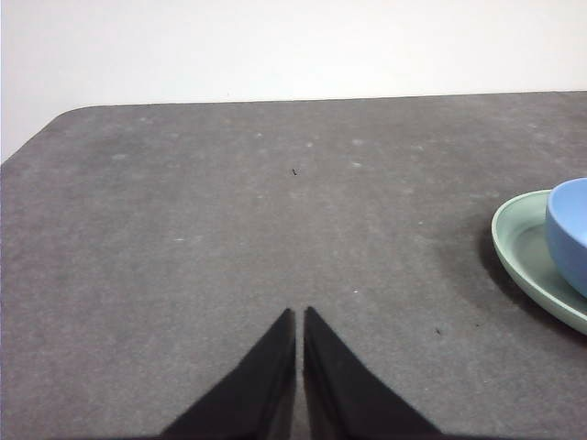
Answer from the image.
- How far is point (84, 89) from point (134, 35)? [cm] Format: JSON
- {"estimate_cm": 11.8}
- Measure point (141, 56) to point (205, 403), straight line. [cm] Format: JSON
- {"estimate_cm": 66.8}
- Point (205, 403) vs point (493, 107), which is nearer the lens? Format: JSON
- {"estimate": "point (205, 403)"}
